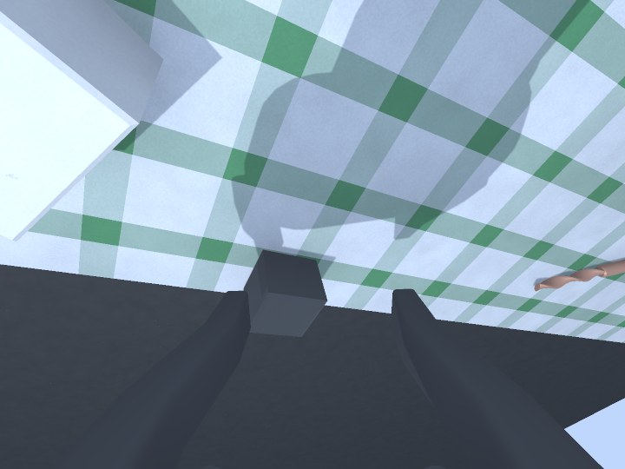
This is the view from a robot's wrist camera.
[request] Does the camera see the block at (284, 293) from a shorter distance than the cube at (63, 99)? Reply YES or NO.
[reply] NO.
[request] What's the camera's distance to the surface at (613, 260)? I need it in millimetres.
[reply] 244 millimetres.
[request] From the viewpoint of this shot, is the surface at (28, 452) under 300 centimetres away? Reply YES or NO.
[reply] YES.
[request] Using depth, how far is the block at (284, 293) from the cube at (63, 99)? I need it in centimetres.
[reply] 10.7 centimetres.
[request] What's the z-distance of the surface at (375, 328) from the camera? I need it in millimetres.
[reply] 1743 millimetres.
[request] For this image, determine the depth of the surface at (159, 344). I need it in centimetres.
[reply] 148.5 centimetres.
